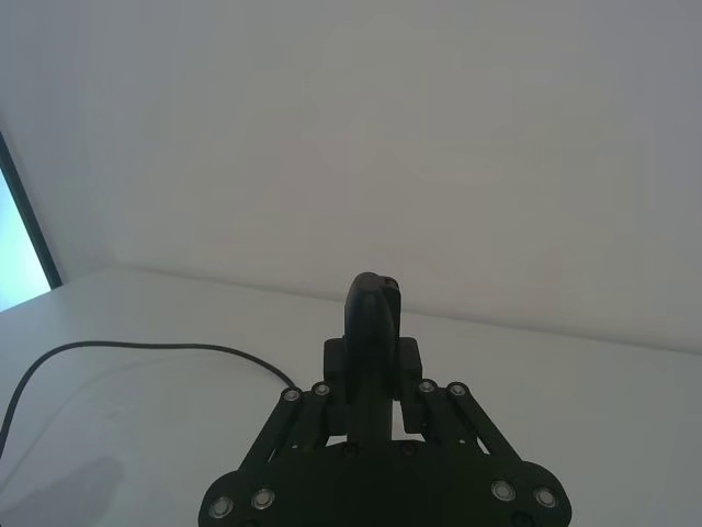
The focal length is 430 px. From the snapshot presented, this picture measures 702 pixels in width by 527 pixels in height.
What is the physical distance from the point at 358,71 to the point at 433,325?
0.262 metres

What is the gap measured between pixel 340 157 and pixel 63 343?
35.9 cm

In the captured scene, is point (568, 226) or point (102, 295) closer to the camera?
point (568, 226)

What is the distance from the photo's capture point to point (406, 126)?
0.402m

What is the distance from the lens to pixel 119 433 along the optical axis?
0.334 m

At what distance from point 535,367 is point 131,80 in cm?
53.9

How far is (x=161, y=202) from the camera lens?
0.579 meters

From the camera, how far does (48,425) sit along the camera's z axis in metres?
0.346

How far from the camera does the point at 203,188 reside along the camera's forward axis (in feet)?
1.766

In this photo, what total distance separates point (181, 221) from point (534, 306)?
452mm

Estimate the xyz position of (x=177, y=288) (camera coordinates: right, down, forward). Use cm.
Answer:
(-23.5, 3.3, 57.5)

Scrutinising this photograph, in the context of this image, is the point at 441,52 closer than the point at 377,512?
No

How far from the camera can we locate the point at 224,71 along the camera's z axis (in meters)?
0.453

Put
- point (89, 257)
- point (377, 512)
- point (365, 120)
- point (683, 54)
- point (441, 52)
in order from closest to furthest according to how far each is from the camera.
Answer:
1. point (377, 512)
2. point (683, 54)
3. point (441, 52)
4. point (365, 120)
5. point (89, 257)

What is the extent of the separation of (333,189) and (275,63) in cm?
13.8

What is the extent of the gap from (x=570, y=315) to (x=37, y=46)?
2.292ft

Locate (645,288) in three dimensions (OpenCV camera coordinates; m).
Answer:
(0.258, 0.022, 0.377)

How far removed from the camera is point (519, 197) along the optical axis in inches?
15.31

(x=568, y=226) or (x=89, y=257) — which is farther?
(x=89, y=257)

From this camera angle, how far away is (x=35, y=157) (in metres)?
0.636

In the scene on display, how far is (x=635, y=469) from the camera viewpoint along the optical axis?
27.8 centimetres

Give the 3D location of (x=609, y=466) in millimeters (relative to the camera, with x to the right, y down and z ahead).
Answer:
(169, 134, 282)

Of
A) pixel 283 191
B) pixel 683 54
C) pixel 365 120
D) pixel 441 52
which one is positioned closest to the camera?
pixel 683 54
